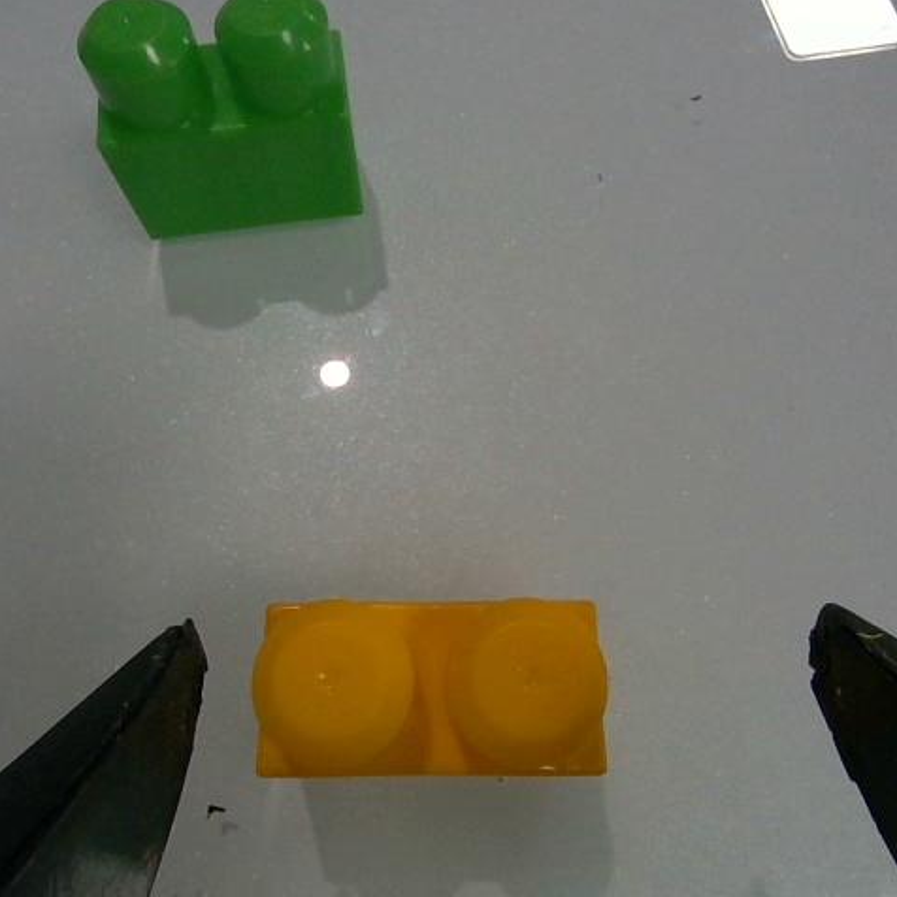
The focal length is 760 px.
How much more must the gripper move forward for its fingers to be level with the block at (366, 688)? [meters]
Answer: 0.006 meters
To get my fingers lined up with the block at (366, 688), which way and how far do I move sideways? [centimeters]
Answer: 1.7 centimeters left
